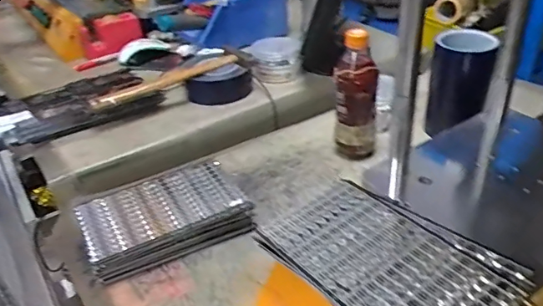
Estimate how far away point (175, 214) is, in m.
0.600
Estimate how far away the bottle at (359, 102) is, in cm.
69.5
